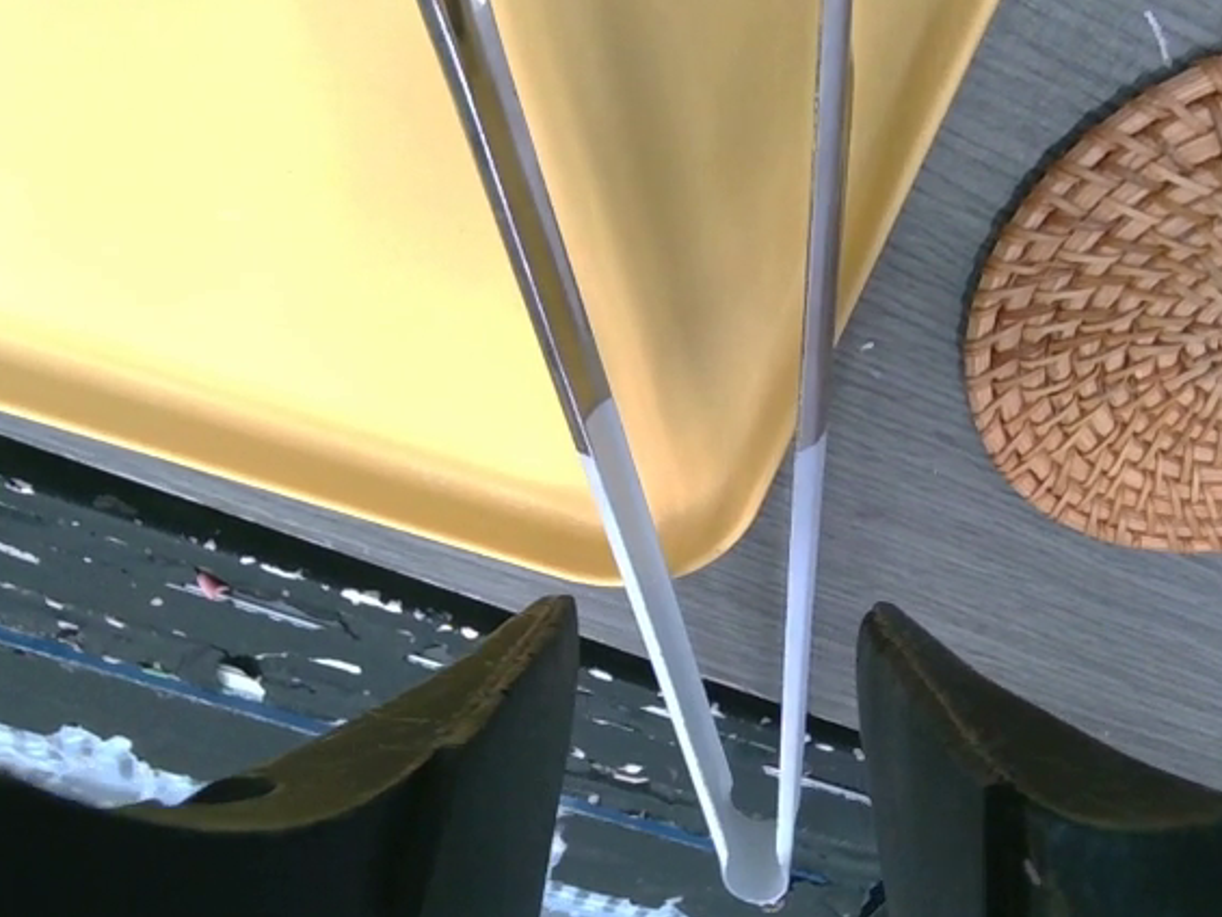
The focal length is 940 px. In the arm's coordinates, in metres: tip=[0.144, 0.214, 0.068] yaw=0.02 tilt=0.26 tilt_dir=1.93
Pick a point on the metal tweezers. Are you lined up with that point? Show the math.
Metal tweezers: pixel (751, 842)
Spot straight below the gripper: (740, 432)
Gap right in the image ≈ 0.004 m
Gap up in the image ≈ -0.154 m
Image right, in the arm's axes = (cos(yaw), sin(yaw)) = (cos(0.02), sin(0.02)) = (1.000, 0.020)
Image up, in the arm's axes = (-sin(yaw), cos(yaw)) = (-0.020, 1.000)
Move = gap right × image right + gap up × image up = 0.004 × (1.000, 0.020) + (-0.154) × (-0.020, 1.000) = (0.007, -0.154) m
Target = tip + move = (0.144, 0.214) + (0.007, -0.154) = (0.151, 0.060) m
Distance to move = √(0.007² + (-0.154)²) = 0.154 m
Lined up (within 0.02 m)? 0.154 ≥ 0.02, so no
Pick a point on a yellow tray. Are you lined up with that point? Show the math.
Yellow tray: pixel (165, 254)
Spot straight below the gripper: (740, 432)
Gap right in the image ≈ -0.113 m
Gap up in the image ≈ 0.035 m
Image right, in the arm's axes = (cos(yaw), sin(yaw)) = (cos(0.02), sin(0.02)) = (1.000, 0.020)
Image up, in the arm's axes = (-sin(yaw), cos(yaw)) = (-0.020, 1.000)
Move = gap right × image right + gap up × image up = -0.113 × (1.000, 0.020) + 0.035 × (-0.020, 1.000) = (-0.114, 0.033) m
Target = tip + move = (0.144, 0.214) + (-0.114, 0.033) = (0.030, 0.247) m
Distance to move = √((-0.114)² + 0.033²) = 0.119 m
Lined up (within 0.02 m)? 0.119 ≥ 0.02, so no
